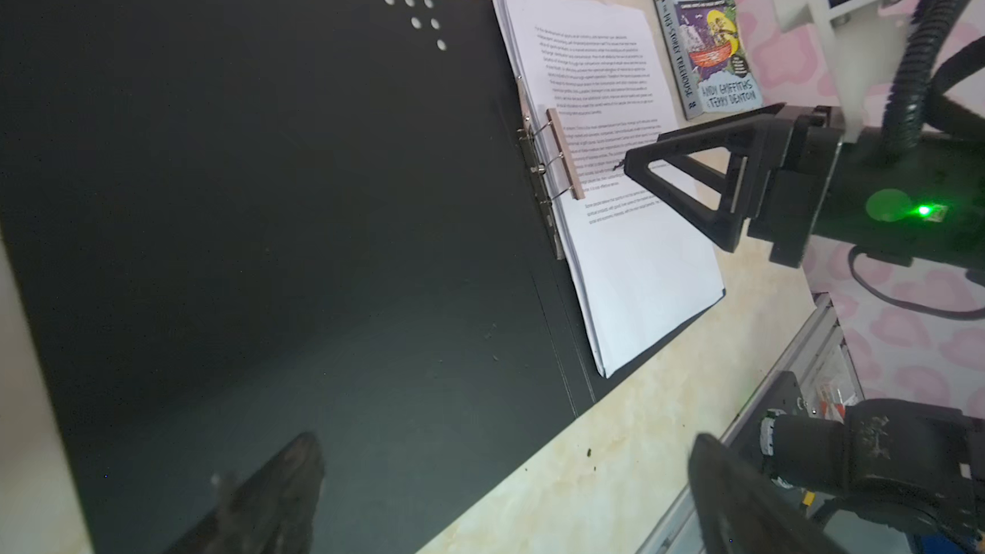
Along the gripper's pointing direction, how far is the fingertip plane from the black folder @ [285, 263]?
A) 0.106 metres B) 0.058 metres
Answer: A
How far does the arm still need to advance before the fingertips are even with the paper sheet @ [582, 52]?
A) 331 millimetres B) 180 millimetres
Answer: A
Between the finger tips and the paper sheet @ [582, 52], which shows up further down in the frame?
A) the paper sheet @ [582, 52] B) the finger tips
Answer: B
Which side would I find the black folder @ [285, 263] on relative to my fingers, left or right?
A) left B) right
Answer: A
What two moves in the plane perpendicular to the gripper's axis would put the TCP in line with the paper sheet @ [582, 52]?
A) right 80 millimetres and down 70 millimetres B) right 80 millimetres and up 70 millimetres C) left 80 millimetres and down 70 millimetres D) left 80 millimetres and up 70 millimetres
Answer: B
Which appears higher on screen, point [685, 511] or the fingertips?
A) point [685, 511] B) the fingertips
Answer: B
